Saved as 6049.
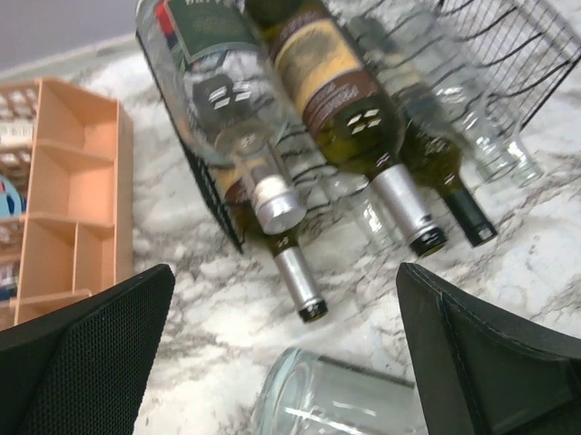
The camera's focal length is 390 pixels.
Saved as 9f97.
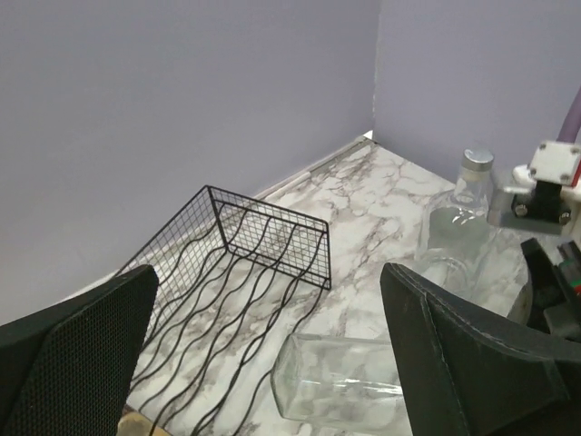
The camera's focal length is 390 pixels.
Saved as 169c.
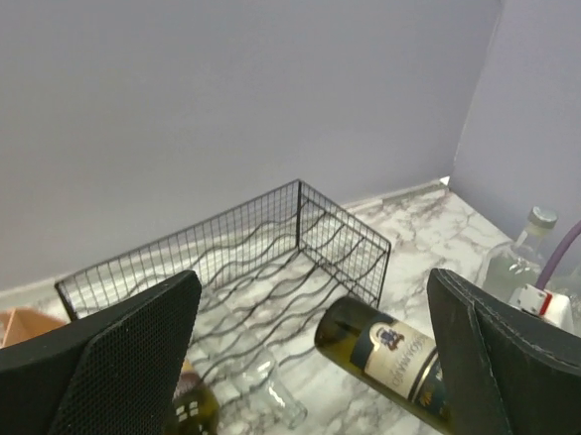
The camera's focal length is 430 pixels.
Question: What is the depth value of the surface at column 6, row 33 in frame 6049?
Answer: Around 510 millimeters.

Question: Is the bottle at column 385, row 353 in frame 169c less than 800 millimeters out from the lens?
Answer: yes

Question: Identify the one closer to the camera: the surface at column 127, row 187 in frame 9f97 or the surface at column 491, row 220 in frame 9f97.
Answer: That's the surface at column 491, row 220 in frame 9f97.

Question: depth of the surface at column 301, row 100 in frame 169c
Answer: Close to 718 millimeters.

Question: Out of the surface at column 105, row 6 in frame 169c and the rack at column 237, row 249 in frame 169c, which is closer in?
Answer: The surface at column 105, row 6 in frame 169c is closest.

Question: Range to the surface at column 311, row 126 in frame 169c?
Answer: 756 millimeters, roughly.

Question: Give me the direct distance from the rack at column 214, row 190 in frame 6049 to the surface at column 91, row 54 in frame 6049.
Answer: Looks like 347 millimeters.

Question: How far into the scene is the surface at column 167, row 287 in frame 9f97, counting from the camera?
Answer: 632 millimeters, roughly.

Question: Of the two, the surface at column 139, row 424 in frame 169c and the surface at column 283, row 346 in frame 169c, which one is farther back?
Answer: The farther one is the surface at column 283, row 346 in frame 169c.

